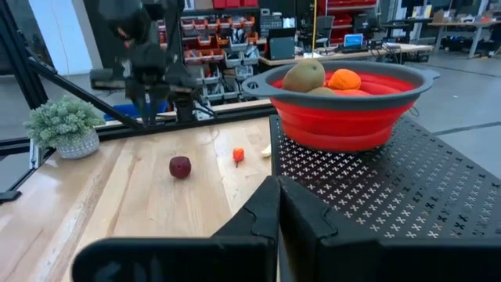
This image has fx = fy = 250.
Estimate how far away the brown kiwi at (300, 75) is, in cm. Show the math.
Physical size ≈ 5.2 cm
Edges: (285, 75), (325, 75)
Size in pixels = 325 - 285 = 40 px
Depth = focal length * physical size / size in pixels = 250 * 5.2 / 40 = 32.5 cm
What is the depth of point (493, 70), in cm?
466.9
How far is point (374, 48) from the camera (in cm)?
261.0
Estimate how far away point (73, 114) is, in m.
0.580
